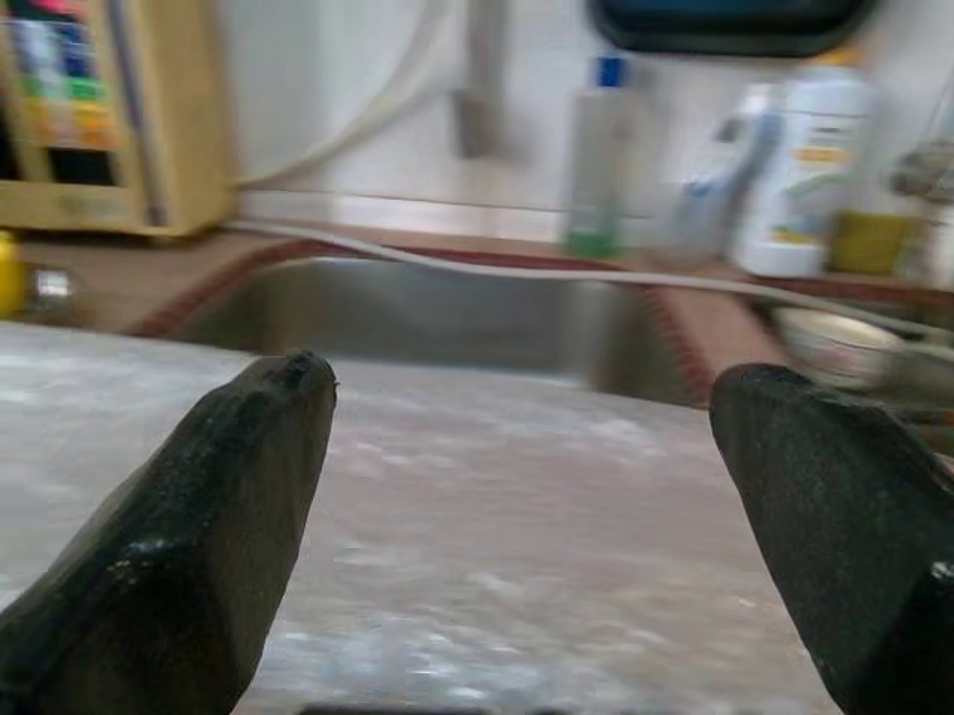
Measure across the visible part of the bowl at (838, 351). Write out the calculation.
Real size ≈ 9.6 cm
Edge pixels: (784, 338), (894, 365)
Size in the image = √((894 − 784)² + (365 − 338)²) = 113 px
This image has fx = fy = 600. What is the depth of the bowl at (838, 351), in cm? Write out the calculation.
Depth = focal length × real size / size in the image = 600 × 9.6 / 113 = 51.0 cm
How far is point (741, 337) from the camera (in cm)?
48.6
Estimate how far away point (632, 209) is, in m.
0.68
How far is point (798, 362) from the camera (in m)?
0.54
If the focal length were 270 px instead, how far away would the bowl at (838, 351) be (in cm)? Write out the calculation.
Depth = focal length × real size / size in the image = 270 × 9.6 / 113 = 22.9 cm
